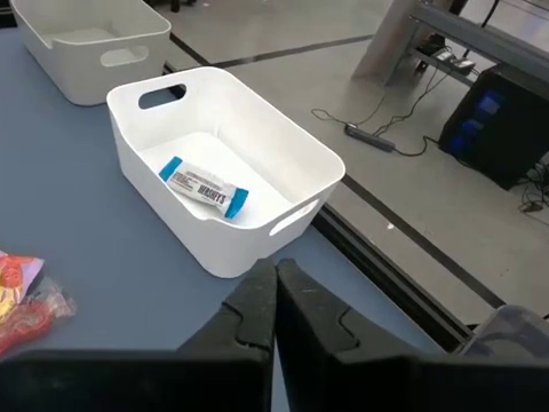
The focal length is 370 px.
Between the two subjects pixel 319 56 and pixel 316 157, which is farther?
pixel 319 56

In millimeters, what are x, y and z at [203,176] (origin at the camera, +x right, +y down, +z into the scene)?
(-70, -28, 354)

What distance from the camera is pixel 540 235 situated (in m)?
1.915

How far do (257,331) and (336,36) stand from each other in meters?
3.394

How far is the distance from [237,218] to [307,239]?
0.236ft

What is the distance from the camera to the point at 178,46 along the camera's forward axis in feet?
7.797

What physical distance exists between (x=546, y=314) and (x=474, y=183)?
75.9 centimetres

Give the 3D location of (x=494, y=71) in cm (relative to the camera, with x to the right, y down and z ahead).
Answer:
(109.6, -67.4, 195.9)

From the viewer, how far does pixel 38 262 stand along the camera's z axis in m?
0.266

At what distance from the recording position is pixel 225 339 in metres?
0.060

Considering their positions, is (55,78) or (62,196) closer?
(62,196)

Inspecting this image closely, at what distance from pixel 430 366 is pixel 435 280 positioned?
1.656 m

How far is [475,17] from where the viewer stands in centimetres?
276.7

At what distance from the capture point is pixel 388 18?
237.6 centimetres

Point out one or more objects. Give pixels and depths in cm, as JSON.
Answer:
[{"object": "white bin", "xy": [313, 155], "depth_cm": 34.8}]

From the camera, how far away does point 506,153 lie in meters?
2.055

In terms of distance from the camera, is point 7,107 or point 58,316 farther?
point 7,107

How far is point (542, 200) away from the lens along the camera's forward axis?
2.139m
